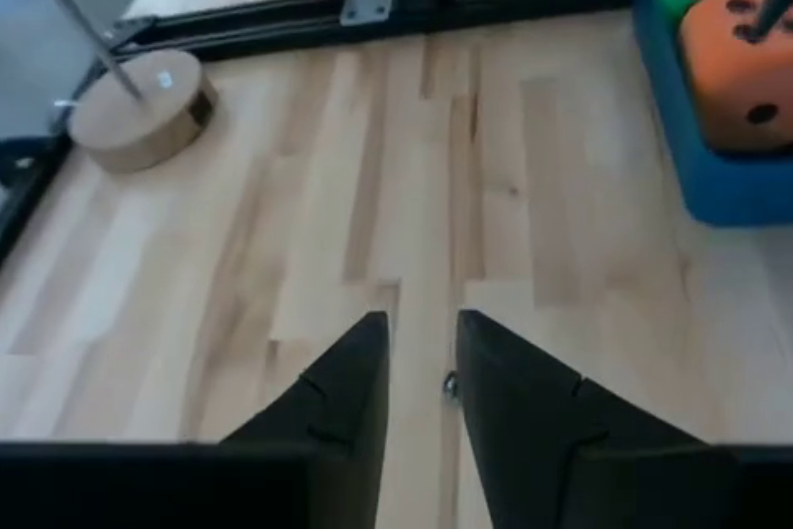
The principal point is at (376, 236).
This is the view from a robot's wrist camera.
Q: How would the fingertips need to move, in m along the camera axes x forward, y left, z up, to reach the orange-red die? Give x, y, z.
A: (0.199, -0.214, 0.124)
